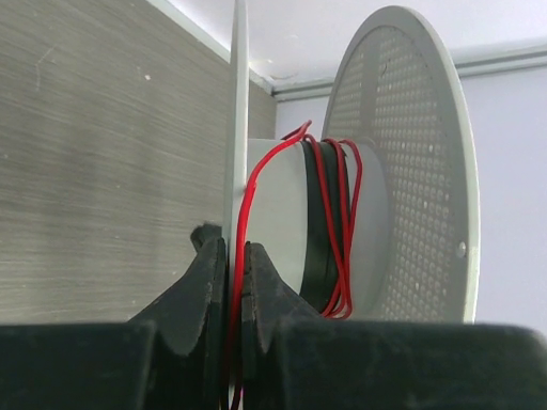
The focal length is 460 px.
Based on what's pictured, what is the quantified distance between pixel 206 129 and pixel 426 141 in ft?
2.039

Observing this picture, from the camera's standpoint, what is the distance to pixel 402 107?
18.1 centimetres

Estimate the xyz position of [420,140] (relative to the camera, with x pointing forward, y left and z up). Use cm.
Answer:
(16.7, -5.2, 2.3)

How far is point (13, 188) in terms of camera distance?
44.5cm

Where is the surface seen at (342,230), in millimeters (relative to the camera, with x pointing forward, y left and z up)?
(198, -29, -10)

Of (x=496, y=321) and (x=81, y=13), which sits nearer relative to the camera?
(x=81, y=13)

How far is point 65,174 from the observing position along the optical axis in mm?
502

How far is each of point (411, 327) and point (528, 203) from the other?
2.822 feet

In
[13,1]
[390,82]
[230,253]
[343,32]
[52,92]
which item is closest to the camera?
[230,253]

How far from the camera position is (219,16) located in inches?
28.34

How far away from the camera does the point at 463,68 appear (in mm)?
848

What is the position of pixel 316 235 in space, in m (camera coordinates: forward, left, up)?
(0.199, -0.018, -0.013)

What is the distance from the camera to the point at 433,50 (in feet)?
0.520

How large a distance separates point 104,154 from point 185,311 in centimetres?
51.4

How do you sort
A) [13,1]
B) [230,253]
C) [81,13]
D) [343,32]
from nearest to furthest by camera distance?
[230,253] → [13,1] → [81,13] → [343,32]

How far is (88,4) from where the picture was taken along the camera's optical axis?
1.747ft

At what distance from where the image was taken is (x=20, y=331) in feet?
0.107

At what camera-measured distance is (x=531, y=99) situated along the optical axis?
81.1cm

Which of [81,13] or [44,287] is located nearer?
[44,287]

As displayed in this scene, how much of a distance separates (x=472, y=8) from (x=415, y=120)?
0.625 m

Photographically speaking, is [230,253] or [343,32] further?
[343,32]

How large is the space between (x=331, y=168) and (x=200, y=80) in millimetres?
577

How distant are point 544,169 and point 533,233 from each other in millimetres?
108
